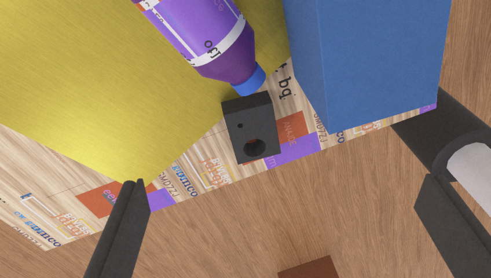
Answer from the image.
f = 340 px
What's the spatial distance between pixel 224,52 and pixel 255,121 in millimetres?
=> 99 millimetres
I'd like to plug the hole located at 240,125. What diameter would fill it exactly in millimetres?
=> 6 millimetres
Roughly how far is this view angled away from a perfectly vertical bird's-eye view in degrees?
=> 39 degrees
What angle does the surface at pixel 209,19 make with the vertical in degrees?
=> 71 degrees
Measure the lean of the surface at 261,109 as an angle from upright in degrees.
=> 88 degrees
